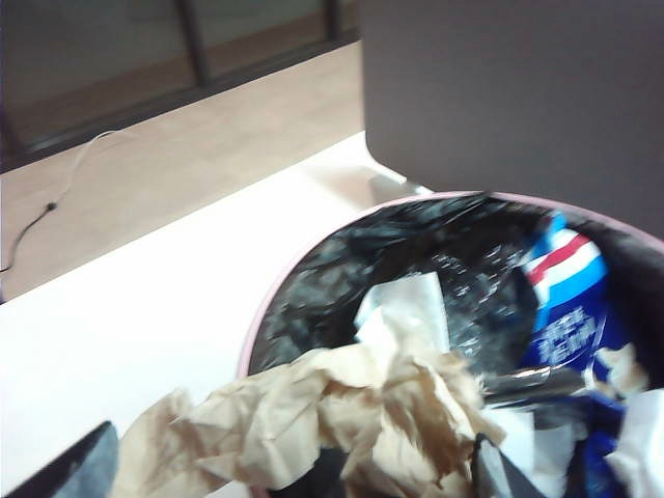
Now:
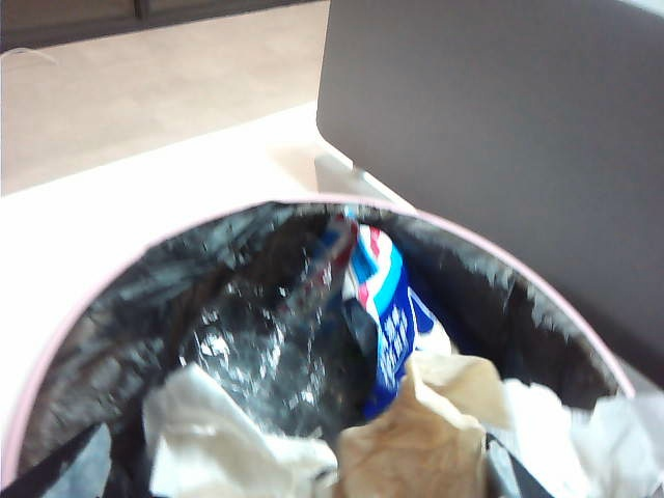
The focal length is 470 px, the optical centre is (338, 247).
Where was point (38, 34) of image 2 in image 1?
[120, 116]
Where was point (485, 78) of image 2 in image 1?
[513, 75]
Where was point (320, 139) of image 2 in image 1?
[371, 163]
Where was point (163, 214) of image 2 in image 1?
[239, 248]
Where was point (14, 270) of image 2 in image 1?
[122, 309]
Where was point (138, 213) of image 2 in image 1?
[218, 249]
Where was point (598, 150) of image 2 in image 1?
[634, 122]
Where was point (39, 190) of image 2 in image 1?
[136, 241]
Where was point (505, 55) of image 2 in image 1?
[528, 51]
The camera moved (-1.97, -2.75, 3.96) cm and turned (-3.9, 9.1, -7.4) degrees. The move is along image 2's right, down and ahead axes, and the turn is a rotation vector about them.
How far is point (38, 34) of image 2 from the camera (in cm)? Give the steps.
In image 1: (120, 116)
Lens distortion: small
With the camera's turn undone = (120, 116) rotated by (3.9, -9.1, 7.4) degrees = (38, 31)
Shift in y = 31 - 34 = -3 px, too small to triangulate
Depth by eye ≈ 228.5 cm
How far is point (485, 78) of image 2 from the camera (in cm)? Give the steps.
In image 1: (513, 75)
Lens distortion: small
With the camera's turn undone = (513, 75) rotated by (3.9, -9.1, 7.4) degrees = (457, 66)
Shift in x = 457 - 485 = -28 px
Pixels from centre = 457 - 338 = 119 px
Depth = (focal length · move right - pixels from centre · move ahead) / shift = (470 · (-1.97) - 119 · 3.96) / (-28) = (-925.9 - 471.24) / (-28) = -1397.14 / (-28) = 49.9 cm
